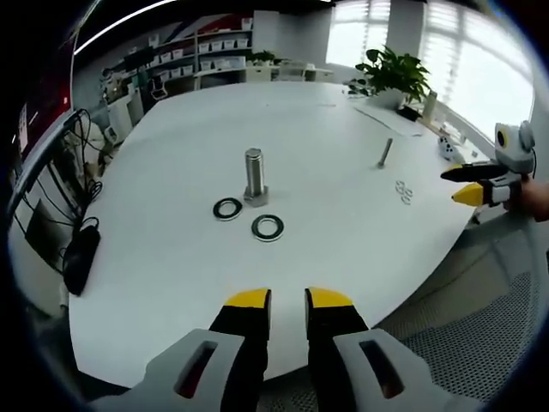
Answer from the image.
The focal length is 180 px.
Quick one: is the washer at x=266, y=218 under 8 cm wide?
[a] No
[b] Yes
[b]
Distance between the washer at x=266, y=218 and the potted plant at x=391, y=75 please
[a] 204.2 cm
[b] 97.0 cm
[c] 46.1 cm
[b]
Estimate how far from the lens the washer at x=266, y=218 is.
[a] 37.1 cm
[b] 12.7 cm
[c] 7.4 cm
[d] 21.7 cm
[d]
